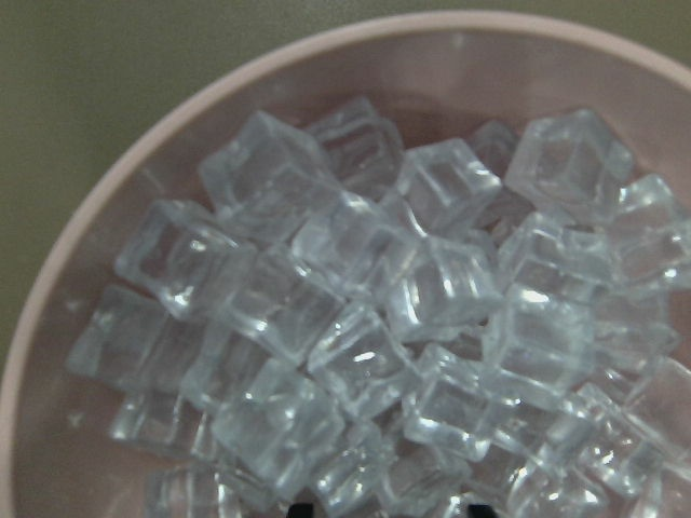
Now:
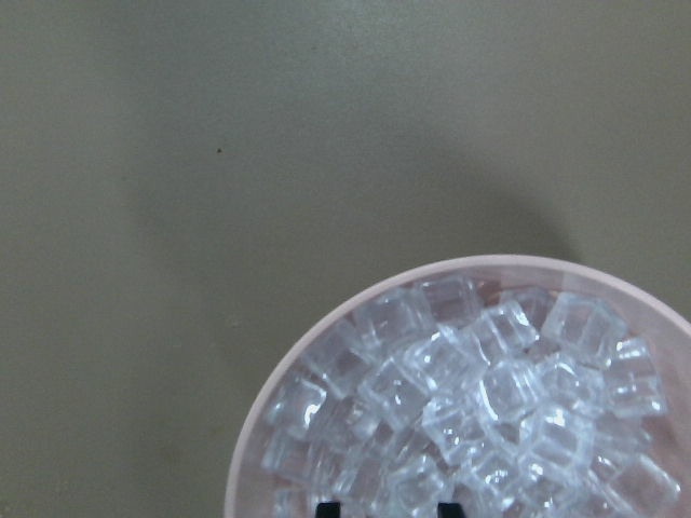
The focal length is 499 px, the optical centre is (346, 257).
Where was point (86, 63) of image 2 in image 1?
out of view
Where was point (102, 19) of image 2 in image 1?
out of view
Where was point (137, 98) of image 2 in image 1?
out of view
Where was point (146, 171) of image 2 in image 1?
out of view
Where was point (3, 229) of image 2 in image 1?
out of view
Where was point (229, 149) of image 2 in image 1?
out of view
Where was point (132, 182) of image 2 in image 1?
out of view
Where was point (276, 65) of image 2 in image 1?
out of view
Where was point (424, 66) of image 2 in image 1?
out of view
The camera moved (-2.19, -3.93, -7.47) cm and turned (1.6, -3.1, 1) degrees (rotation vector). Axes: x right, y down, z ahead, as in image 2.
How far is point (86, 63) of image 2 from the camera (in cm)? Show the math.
Same point in image 1: out of view, so can't triangulate
Depth ~ 26.7 cm
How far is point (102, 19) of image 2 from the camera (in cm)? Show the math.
Same point in image 1: out of view, so can't triangulate
Depth ~ 26.5 cm
